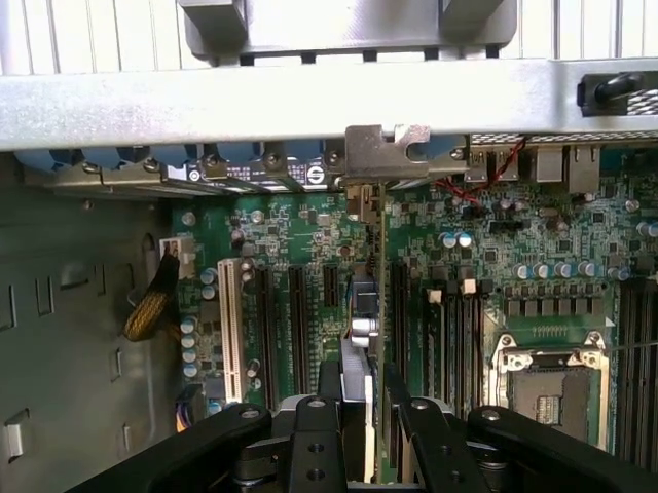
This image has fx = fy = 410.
depth check: the gpu near x=372, y=299 vs the motherboard near x=494, y=257, which is farther
Answer: the motherboard
Please tell me whether point x=227, y=112 or point x=133, y=262 is farther from the camera.
Answer: point x=133, y=262
Can you tell me which is farther away, point x=494, y=288 or point x=410, y=424?
Answer: point x=494, y=288
Of point x=591, y=42 and point x=206, y=128, which lies nearer to the camera?
Answer: point x=206, y=128
In three-dimensional space, how far apart are the motherboard near x=494, y=257 and the gpu near x=372, y=299?
Answer: 0.132 m
Please report the distance between the lens and point x=320, y=157.
Answer: 0.133 m
